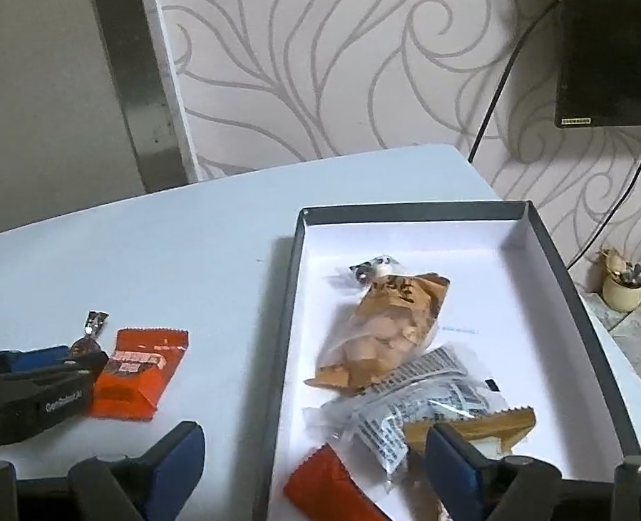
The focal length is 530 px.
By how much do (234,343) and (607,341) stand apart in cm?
24.3

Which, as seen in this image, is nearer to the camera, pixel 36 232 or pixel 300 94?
pixel 36 232

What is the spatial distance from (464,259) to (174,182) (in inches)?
14.24

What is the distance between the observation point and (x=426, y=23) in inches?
22.82

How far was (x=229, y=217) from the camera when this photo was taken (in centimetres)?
47.2

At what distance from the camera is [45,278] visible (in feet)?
1.412

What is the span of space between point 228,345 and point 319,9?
0.413 meters

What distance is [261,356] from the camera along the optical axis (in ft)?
1.070

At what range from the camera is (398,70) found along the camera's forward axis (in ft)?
2.006

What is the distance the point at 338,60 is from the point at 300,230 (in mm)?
323

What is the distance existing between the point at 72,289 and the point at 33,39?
0.975 feet

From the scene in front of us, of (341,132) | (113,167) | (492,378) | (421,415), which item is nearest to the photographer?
(421,415)

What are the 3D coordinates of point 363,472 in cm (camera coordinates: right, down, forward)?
(2.0, 9.9, 23.6)

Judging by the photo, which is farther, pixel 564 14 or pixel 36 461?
pixel 564 14

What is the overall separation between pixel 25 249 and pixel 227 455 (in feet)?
1.143

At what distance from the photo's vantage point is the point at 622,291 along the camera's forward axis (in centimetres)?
78.1

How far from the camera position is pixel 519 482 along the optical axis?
8.2 cm

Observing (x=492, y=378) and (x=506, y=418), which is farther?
(x=492, y=378)

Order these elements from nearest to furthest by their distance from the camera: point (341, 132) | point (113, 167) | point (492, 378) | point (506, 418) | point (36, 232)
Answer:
point (506, 418), point (492, 378), point (36, 232), point (113, 167), point (341, 132)

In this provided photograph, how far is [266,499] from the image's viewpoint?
205 mm

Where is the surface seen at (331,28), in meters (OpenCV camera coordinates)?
(0.013, -0.270, 0.576)

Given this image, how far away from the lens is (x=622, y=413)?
0.702 ft

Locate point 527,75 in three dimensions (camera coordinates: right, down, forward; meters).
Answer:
(0.265, -0.243, 0.623)
